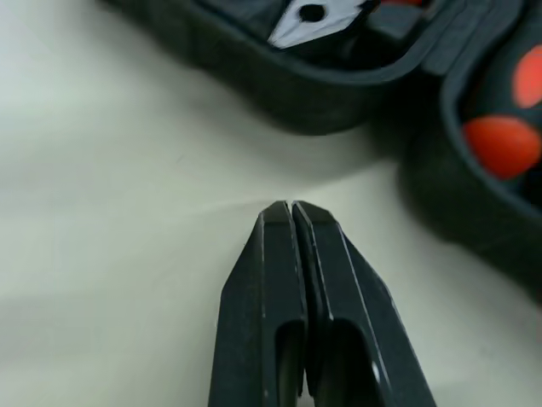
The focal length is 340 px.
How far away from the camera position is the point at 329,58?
118mm

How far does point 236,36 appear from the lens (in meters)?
0.104

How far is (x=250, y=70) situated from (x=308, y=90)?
0.022 m

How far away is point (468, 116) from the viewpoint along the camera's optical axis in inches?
4.07

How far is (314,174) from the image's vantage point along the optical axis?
0.364 ft

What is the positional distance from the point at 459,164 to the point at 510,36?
0.060 meters

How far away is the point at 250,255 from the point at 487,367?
0.071 meters

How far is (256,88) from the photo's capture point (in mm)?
115

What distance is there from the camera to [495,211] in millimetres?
86

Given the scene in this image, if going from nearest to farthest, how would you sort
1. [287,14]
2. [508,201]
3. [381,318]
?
[381,318], [508,201], [287,14]

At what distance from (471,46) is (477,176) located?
0.052m

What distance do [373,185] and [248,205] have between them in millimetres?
43

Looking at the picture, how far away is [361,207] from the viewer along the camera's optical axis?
0.354ft

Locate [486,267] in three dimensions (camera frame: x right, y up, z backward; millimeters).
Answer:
(67, -20, -102)

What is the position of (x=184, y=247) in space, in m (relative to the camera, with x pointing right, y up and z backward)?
(-0.026, -0.013, -0.100)

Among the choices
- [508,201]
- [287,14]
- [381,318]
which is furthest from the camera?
[287,14]

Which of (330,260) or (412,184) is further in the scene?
(412,184)

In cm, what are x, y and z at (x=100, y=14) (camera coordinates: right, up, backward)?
(-6.8, 7.6, -13.3)

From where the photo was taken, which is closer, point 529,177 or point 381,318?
point 381,318

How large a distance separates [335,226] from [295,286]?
0.066 ft

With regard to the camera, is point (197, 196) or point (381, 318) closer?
point (381, 318)

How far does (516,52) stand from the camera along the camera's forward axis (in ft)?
0.353

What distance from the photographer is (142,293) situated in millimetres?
95
